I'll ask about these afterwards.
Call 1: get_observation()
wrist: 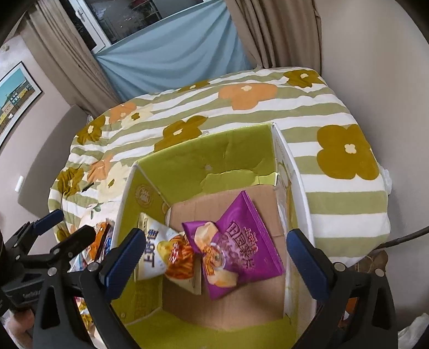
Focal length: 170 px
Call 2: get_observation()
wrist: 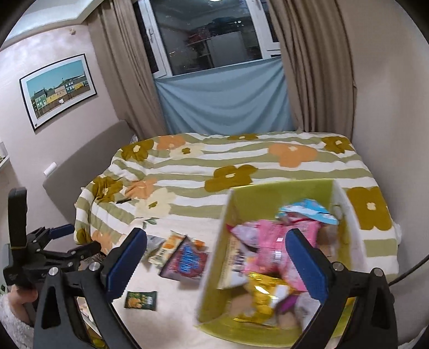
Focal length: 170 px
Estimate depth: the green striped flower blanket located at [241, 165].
95.7 cm
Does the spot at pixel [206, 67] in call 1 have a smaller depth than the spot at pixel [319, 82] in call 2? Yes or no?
no
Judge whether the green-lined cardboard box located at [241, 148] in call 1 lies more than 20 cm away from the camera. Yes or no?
yes
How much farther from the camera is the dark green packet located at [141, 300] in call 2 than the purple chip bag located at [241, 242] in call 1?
9.6 cm
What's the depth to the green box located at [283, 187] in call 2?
35.8 cm
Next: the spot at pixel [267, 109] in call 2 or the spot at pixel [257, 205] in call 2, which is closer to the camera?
the spot at pixel [257, 205] in call 2
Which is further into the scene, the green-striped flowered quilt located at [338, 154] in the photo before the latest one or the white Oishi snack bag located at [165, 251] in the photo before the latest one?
the green-striped flowered quilt
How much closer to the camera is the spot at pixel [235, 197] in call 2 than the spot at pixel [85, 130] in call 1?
68.8 cm
